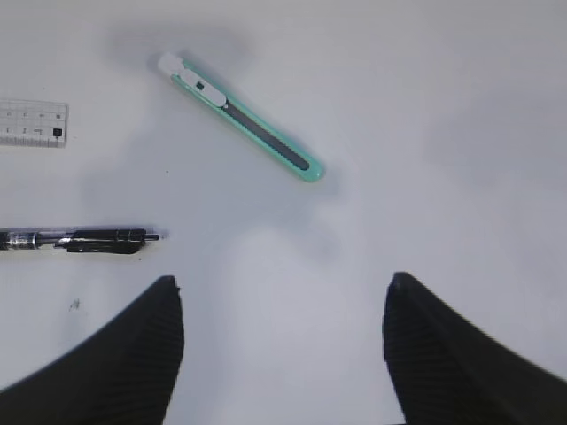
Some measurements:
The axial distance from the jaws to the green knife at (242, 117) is 181 millimeters.
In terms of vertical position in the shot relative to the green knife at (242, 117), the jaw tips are further down.
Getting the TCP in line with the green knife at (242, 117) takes 22 millimeters left and 2 millimeters up.
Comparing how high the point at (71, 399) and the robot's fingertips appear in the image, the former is lower.
